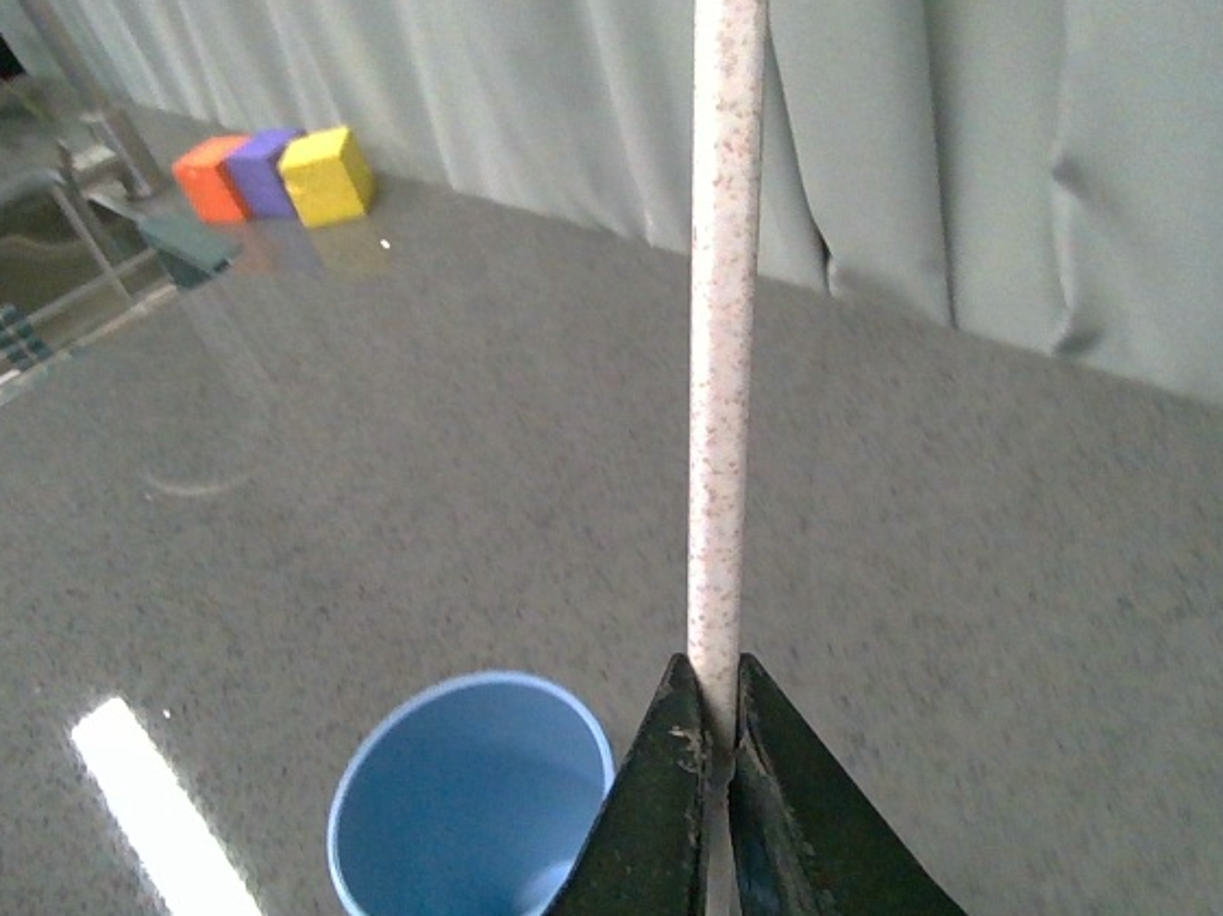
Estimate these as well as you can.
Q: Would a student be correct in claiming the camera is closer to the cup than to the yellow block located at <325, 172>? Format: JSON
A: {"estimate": "yes"}
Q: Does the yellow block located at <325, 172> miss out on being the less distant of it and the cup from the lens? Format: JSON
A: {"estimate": "yes"}
